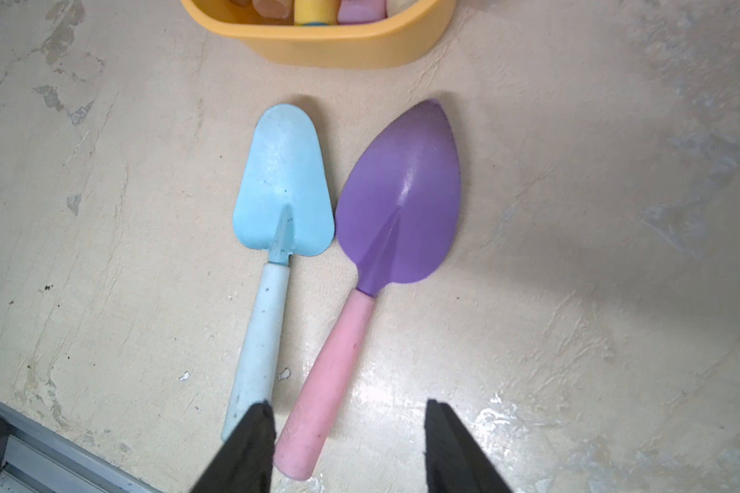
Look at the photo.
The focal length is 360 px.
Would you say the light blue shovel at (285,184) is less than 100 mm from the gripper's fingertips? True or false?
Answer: false
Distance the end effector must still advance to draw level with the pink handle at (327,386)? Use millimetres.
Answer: I'd say 85 mm.
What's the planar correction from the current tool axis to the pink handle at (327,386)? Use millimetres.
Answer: Move 12 mm left and 85 mm down.
